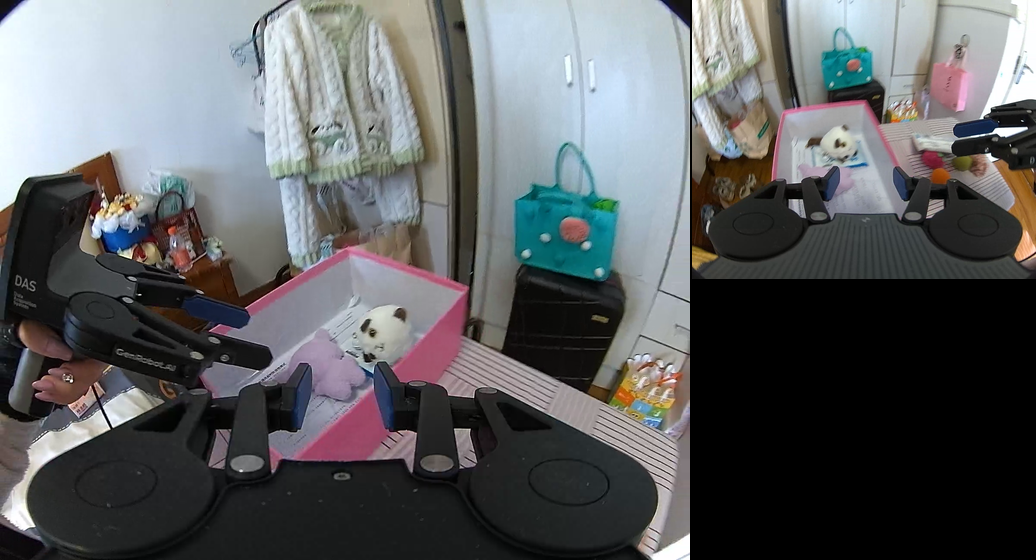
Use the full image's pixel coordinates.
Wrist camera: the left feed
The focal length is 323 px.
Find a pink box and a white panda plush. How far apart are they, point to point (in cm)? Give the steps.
Pink box: at (435, 345), depth ≈ 33.1 cm
White panda plush: at (386, 334), depth ≈ 35.9 cm
Offset in the image plane ≈ 5.1 cm
Depth offset = 35.9 - 33.1 = 2.8 cm
Total distance = sqrt(offset in the image plane^2 + depth offset^2) = sqrt(5.1^2 + 2.8^2) = 5.8 cm
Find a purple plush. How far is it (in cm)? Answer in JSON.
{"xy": [328, 366], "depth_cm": 37.6}
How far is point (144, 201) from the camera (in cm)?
100.5
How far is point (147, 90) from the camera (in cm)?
91.6
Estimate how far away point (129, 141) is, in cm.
97.7
